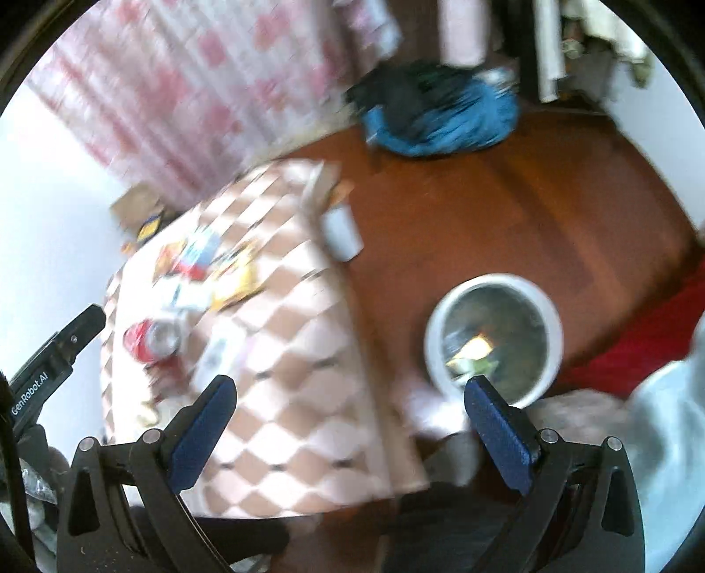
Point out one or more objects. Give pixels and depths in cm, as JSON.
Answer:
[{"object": "brown wooden floor", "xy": [506, 198], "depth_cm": 79.7}, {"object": "white round bin", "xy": [493, 339], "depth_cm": 60.0}]

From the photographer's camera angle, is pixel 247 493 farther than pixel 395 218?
No

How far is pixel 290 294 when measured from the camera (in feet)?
1.165

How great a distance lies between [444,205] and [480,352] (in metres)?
0.504

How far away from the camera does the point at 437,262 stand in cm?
79.0

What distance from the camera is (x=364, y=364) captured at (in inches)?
13.41

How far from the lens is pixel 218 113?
0.855 m

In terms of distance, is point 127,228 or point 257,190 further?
point 127,228

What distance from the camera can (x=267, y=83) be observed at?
82.9 centimetres

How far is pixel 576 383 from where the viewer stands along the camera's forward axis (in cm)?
41.3

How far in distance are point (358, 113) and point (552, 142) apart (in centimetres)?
89.1

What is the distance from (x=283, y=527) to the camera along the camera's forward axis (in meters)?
0.481

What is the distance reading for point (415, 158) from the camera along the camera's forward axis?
0.945 m

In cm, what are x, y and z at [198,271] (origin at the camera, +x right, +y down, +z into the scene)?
(-25.1, -4.6, 39.4)

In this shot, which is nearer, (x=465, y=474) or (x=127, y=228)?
(x=465, y=474)

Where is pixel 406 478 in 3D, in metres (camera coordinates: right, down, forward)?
(0.064, 0.207, 0.261)

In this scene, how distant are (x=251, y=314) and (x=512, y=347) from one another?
1.791ft

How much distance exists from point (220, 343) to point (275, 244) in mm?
167
